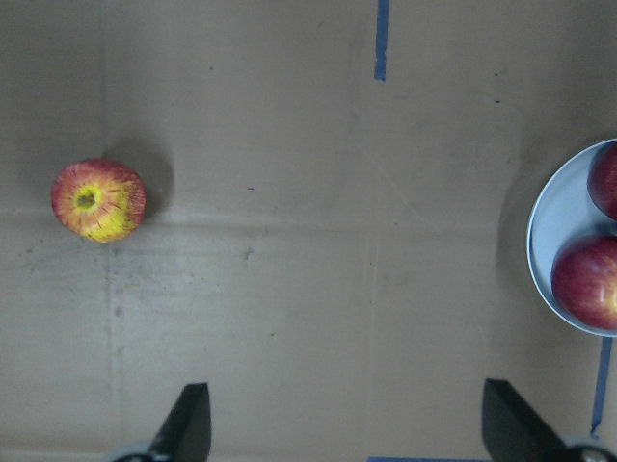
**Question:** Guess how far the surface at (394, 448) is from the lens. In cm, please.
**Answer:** approximately 44.7 cm

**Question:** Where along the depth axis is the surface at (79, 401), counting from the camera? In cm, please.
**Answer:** approximately 43.8 cm

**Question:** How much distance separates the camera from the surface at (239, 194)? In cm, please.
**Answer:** approximately 41.4 cm

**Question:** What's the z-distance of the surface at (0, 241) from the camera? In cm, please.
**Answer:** approximately 41.8 cm

